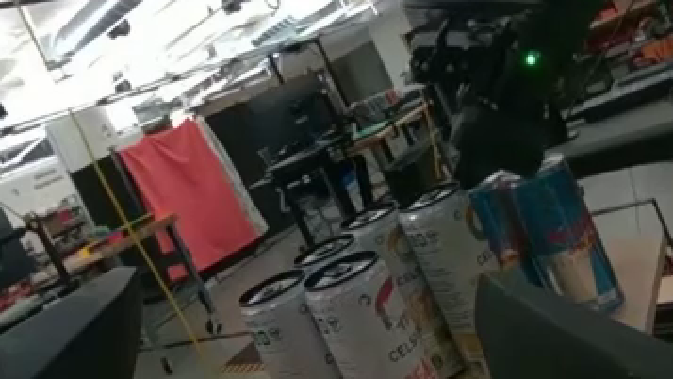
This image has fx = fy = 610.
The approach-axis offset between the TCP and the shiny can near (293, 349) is 25.4 centimeters.
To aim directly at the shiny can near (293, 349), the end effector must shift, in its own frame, down.
